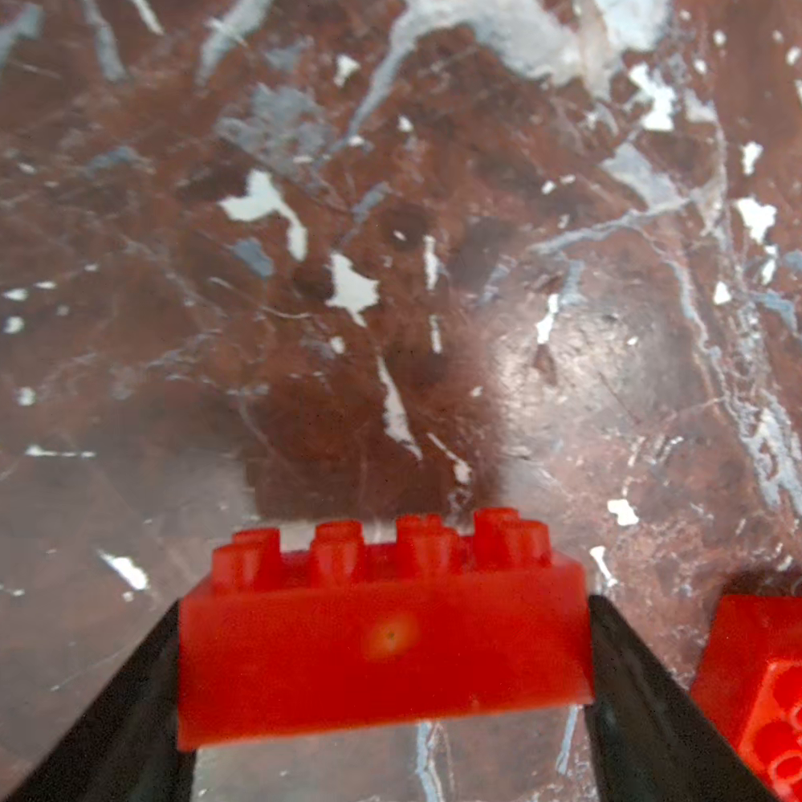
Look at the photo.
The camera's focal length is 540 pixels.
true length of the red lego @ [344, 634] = 6 centimeters
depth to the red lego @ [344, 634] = 8 centimeters
